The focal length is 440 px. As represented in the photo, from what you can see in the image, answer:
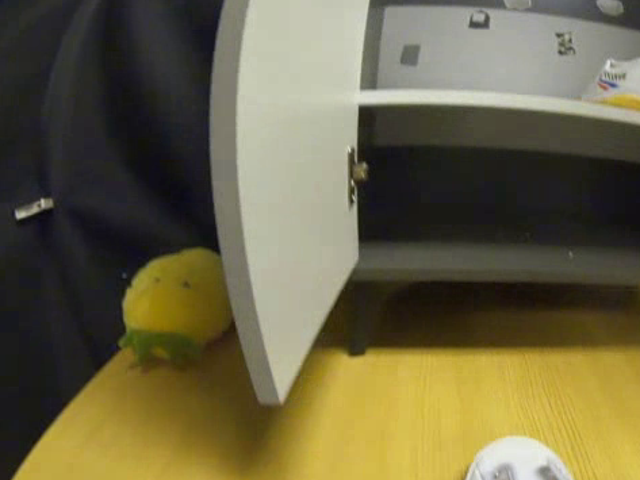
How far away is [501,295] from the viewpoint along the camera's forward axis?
0.611 metres

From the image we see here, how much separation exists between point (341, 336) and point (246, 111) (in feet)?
1.375

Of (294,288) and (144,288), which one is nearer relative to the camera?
(294,288)

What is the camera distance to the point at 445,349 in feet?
1.604

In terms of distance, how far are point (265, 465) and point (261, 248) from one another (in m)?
0.248

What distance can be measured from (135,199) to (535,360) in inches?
33.04

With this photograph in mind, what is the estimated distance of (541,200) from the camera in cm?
64.7

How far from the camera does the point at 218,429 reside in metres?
0.404

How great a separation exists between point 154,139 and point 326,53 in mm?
673

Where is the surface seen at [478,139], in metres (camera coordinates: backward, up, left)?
(-0.649, 0.189, -0.237)

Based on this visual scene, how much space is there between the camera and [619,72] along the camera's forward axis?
1.360 ft

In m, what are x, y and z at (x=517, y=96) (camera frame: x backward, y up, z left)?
(-0.373, 0.167, -0.174)

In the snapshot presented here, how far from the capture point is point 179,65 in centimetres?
82.5

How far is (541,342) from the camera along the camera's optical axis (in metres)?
0.468

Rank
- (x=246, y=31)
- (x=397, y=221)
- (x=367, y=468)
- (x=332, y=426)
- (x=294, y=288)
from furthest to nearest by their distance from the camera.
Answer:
1. (x=397, y=221)
2. (x=332, y=426)
3. (x=367, y=468)
4. (x=294, y=288)
5. (x=246, y=31)

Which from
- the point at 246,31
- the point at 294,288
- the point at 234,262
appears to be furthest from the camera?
the point at 294,288

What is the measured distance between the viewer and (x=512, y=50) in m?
0.588

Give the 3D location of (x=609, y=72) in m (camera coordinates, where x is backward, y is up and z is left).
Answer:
(-0.428, 0.268, -0.328)

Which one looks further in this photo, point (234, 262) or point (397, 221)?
point (397, 221)

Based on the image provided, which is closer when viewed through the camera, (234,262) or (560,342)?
(234,262)

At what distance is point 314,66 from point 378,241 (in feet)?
0.968

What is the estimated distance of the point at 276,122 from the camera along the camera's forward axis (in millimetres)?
235

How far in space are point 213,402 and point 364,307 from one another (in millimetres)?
215
